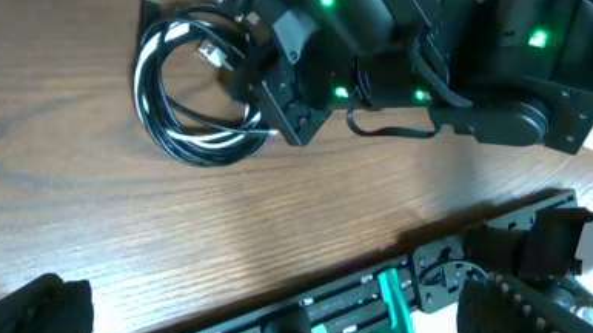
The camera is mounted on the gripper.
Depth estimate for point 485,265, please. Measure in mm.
544 mm
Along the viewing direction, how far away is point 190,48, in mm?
441 mm
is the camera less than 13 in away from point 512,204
no
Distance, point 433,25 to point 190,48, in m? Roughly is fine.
0.25 m
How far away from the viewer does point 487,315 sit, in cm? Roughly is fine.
9 cm
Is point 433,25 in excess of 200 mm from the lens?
yes
